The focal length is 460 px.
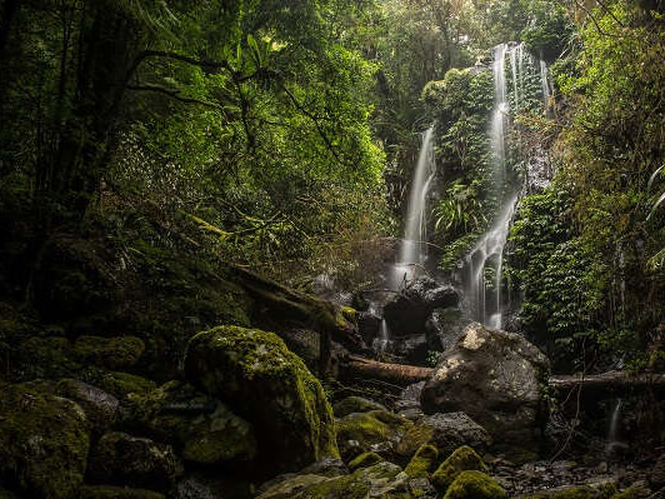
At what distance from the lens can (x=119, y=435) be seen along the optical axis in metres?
3.58

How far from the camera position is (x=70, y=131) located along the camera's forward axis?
4.78 metres

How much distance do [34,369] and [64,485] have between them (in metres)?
1.69

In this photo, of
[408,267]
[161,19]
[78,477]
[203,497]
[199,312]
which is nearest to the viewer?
[78,477]

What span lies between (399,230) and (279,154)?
961cm

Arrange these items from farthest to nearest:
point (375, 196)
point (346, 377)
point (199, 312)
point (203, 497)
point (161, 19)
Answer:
1. point (375, 196)
2. point (346, 377)
3. point (199, 312)
4. point (161, 19)
5. point (203, 497)

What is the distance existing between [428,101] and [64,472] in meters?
18.2

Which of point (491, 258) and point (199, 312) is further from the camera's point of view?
point (491, 258)

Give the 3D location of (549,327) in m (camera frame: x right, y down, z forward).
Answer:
(4.55, 1.62, 9.31)

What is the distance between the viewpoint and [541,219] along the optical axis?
35.3ft

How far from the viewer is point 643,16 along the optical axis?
6753 mm

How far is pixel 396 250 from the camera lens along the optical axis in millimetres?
15498

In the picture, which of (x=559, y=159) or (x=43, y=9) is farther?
(x=559, y=159)

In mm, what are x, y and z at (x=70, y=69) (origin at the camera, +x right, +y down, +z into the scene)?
(-2769, -1918, 5183)

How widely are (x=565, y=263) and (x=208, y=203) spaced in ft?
24.2

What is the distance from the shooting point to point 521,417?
622 centimetres

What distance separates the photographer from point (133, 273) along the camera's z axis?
6215 mm

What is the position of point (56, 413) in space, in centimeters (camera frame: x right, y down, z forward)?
(-186, 111, 332)

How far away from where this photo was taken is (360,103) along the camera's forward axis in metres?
8.26

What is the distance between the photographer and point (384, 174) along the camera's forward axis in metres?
18.2

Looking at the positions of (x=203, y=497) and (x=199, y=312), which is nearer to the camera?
(x=203, y=497)

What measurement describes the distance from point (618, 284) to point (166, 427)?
254 inches

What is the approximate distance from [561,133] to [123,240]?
6466 mm
